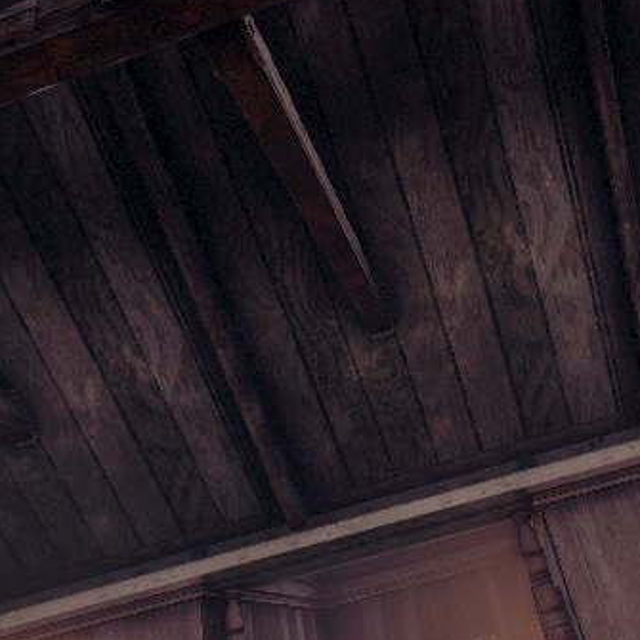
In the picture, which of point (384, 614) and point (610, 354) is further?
point (384, 614)

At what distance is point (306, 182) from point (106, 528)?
16.4ft

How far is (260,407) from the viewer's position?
21.0 feet

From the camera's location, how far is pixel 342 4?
5.33 m

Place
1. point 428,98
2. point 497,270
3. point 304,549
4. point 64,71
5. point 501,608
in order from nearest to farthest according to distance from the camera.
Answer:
1. point 64,71
2. point 428,98
3. point 497,270
4. point 304,549
5. point 501,608

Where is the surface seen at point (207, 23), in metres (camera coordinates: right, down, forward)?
(-0.52, -1.42, 3.10)

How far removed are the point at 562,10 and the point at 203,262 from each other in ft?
12.9

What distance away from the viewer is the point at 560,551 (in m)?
5.74

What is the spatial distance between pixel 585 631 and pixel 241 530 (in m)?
3.77

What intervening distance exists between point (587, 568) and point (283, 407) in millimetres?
3438

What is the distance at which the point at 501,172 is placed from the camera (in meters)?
5.55

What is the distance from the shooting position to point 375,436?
255 inches

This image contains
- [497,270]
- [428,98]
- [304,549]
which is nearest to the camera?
[428,98]

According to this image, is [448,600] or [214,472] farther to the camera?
[448,600]

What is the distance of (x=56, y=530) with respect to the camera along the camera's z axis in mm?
7262

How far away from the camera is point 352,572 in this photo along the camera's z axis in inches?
399

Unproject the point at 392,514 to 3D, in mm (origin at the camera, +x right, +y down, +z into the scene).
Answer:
(799, 2084, 6382)

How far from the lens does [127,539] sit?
7.20 m

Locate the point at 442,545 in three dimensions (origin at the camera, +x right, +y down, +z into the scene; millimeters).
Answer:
(2066, 3759, 9838)

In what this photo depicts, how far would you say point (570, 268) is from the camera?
5712 mm

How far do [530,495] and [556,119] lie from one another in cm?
370

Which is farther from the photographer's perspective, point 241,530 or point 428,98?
point 241,530

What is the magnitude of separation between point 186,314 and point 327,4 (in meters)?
3.13
